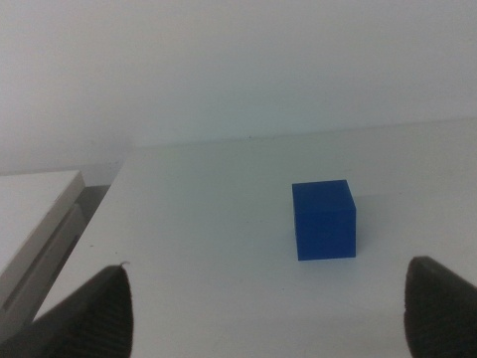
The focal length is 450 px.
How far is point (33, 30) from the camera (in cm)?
57.0
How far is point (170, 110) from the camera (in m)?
0.620
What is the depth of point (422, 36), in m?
0.564
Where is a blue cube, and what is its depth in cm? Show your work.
Location: (325, 210)
Edge pixels: (322, 182), (328, 257)
Span in pixels = sqrt((328 - 322)^2 + (257 - 182)^2) = 75 px
Physical span: about 6.7 cm
Distance = focal length * physical span / span in pixels = 450 * 6.7 / 75 = 40.2 cm
